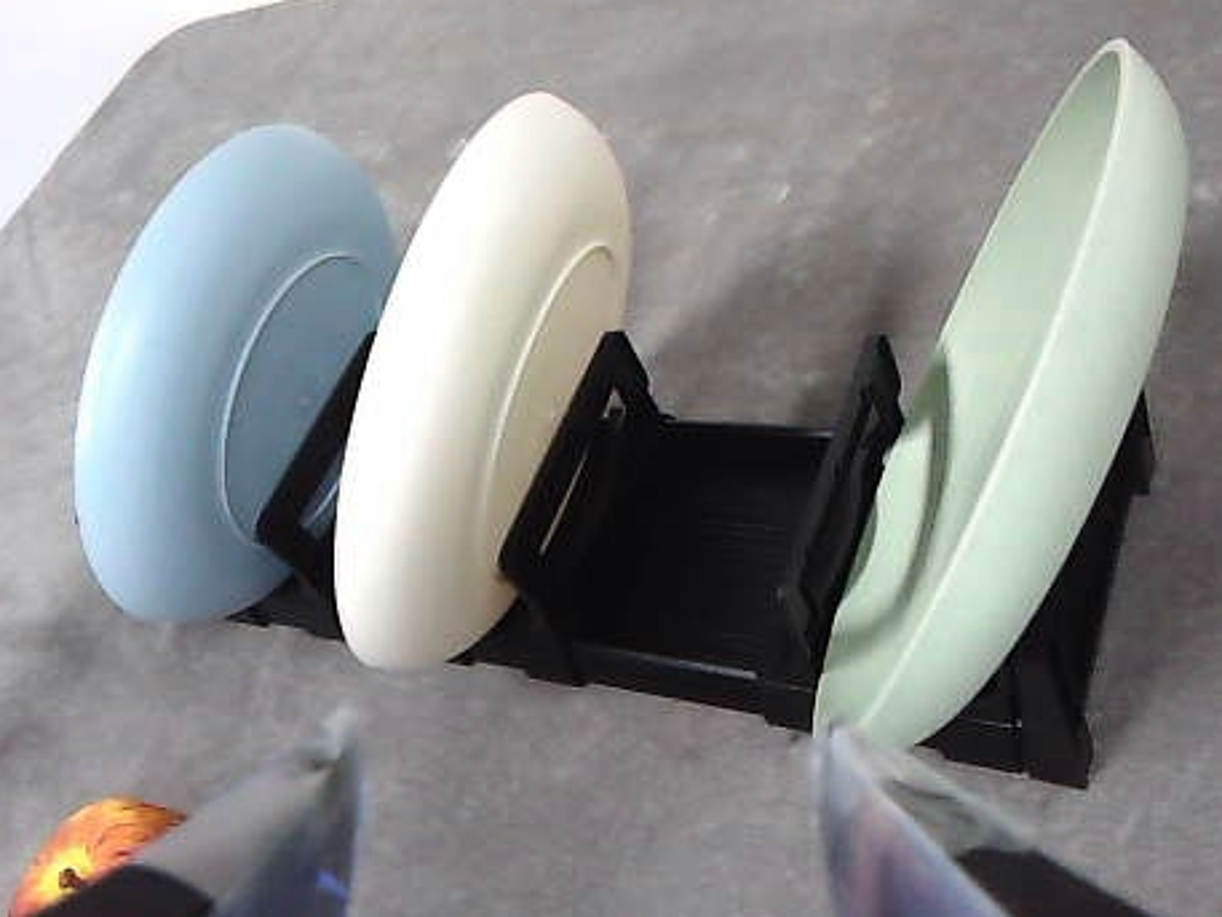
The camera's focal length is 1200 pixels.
Let me know the length of the blue plate located at [255, 282].
[A] 28 cm [B] 19 cm
Answer: [B] 19 cm
How far does the camera sit from the apple located at [100, 838]?
[A] 24 cm [B] 84 cm [C] 45 cm [D] 13 cm
Answer: [C] 45 cm
Compare the white plate located at [509, 284] with the pale green plate located at [1020, 410]: which one is closer to the camera?
[A] the white plate [B] the pale green plate
Answer: [B] the pale green plate
